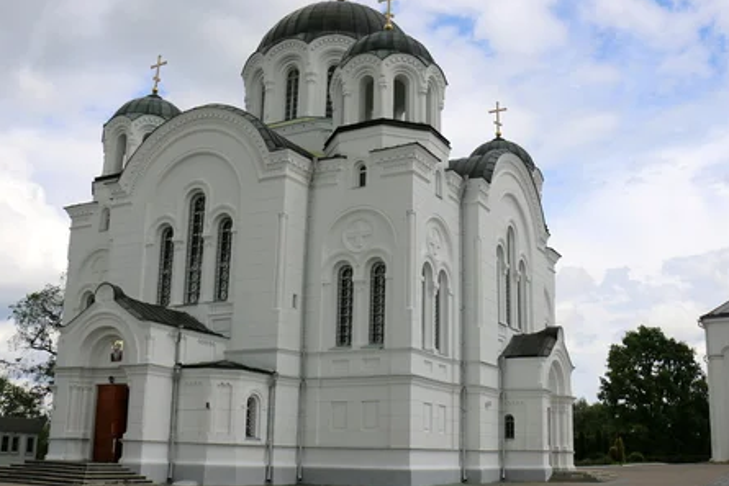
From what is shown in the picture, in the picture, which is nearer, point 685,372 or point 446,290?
point 446,290

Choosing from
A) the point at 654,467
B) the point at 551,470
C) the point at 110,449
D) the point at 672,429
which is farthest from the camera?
the point at 672,429

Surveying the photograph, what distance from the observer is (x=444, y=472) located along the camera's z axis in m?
25.5

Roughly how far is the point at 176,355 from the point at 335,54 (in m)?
13.5

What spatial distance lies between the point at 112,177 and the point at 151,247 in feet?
16.5

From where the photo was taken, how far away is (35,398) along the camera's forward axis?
142 ft

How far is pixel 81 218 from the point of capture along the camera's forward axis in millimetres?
31607

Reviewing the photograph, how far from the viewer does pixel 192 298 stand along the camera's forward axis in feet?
89.3

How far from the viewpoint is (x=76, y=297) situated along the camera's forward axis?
30708mm

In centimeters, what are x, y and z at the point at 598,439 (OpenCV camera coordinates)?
(1448, 1215, 5275)

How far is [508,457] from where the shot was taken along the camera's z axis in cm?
2872

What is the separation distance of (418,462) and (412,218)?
6937 millimetres

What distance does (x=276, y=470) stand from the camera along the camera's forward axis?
2435cm

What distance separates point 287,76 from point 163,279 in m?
9.32

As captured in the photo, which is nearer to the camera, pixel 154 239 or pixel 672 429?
pixel 154 239

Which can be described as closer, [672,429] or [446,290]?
[446,290]

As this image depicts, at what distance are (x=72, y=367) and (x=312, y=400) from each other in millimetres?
6853

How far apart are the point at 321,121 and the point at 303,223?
5555 mm

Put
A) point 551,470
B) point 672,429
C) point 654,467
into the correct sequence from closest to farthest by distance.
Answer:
point 551,470 → point 654,467 → point 672,429

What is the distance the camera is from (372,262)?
25805 millimetres

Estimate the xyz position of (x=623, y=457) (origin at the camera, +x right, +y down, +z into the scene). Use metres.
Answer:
(14.08, 11.67, 46.36)

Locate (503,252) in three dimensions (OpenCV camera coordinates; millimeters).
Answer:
(5062, 356, 31192)

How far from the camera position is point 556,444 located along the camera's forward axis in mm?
30898
